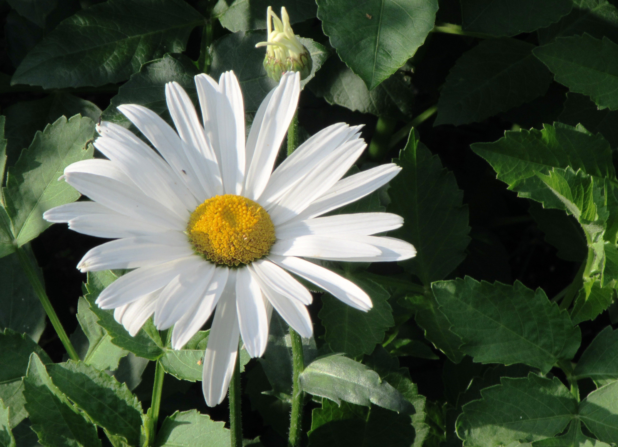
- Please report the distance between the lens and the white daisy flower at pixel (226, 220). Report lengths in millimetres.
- about 200 millimetres
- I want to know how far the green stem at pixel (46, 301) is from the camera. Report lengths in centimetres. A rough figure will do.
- about 22 centimetres
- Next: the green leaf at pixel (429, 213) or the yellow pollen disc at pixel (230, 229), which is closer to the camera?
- the yellow pollen disc
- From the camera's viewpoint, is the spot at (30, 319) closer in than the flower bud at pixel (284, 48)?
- no
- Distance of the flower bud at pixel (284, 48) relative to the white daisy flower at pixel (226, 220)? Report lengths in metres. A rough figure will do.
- about 0.04 metres
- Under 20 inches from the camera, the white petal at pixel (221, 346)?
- yes
